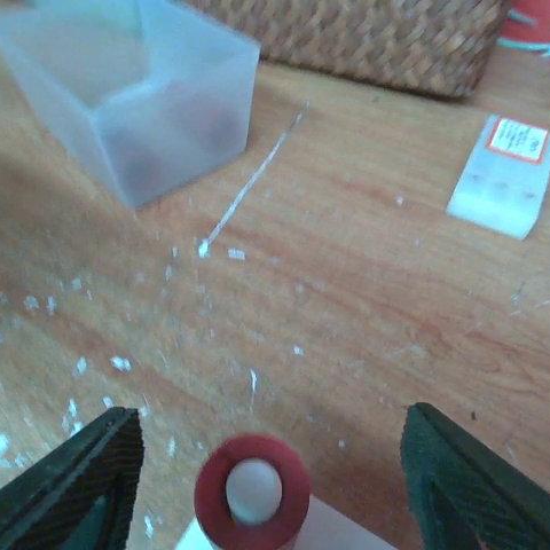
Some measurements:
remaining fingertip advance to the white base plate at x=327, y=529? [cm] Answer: around 2.6 cm
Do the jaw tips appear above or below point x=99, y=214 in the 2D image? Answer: below
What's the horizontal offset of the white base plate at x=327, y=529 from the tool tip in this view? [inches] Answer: right: 0.7 in
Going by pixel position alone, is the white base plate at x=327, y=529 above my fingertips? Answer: no
